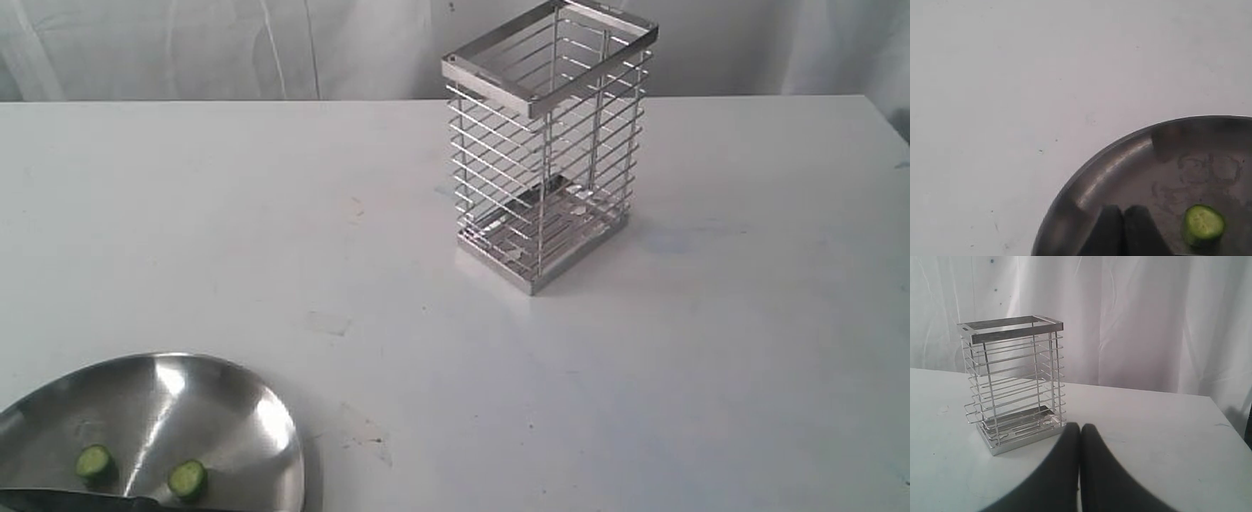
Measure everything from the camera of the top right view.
Can you estimate how far the slices at x=1204, y=225 is from the plate at x=1102, y=177? Reply in plain English. -> Just about 7.5 centimeters.
I need the depth offset of the point at x=983, y=56 relative to the point at x=1204, y=242, please. Reply in plain English. -> I'd say 16.5 centimeters.
Looking at this photo, what's the depth of the plate at x=1102, y=177? Reply in plain English. -> 29.5 centimeters from the camera.
So how far away from us is the point at x=931, y=249 in this picture? Reply in plain English. -> Close to 26.2 centimeters.
